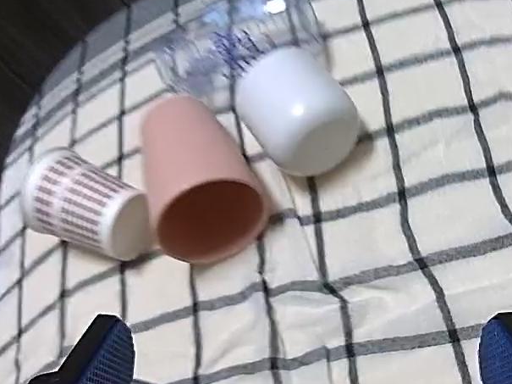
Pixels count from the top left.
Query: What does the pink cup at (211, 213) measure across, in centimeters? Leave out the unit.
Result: 6.3
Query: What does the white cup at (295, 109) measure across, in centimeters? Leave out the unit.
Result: 6.0
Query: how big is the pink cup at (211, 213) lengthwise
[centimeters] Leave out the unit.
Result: 11.8
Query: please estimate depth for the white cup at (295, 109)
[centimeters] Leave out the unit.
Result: 31.1
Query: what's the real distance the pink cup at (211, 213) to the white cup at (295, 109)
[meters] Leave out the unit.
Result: 0.092
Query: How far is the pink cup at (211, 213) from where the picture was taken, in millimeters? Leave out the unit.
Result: 344
